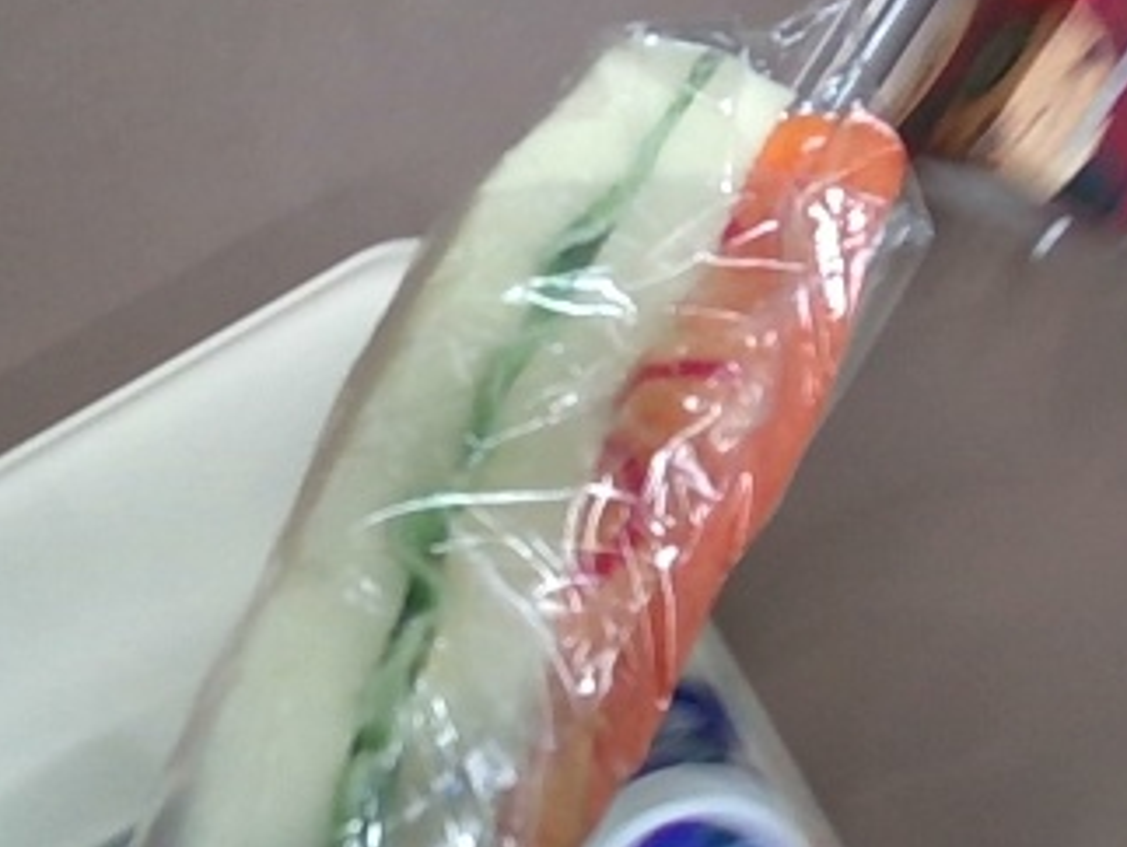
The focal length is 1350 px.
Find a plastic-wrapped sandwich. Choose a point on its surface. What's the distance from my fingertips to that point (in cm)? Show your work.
Where the fingertips would meet: pixel (431, 812), depth ≈ 15.5 cm
Plastic-wrapped sandwich: pixel (589, 390), depth ≈ 13.7 cm
Ahead = object depth - fingertip depth = 13.7 - 15.5 = -1.8 cm
Right of the fingertips ≈ 1.7 cm
Down from the fingertips ≈ -4.9 cm
Total distance = √(ahead² + right² + down²) = √((-1.8)² + 1.7² + (-4.9)²) = 5.5 cm
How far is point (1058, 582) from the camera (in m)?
0.40
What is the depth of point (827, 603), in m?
0.40
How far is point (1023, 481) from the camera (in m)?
0.40
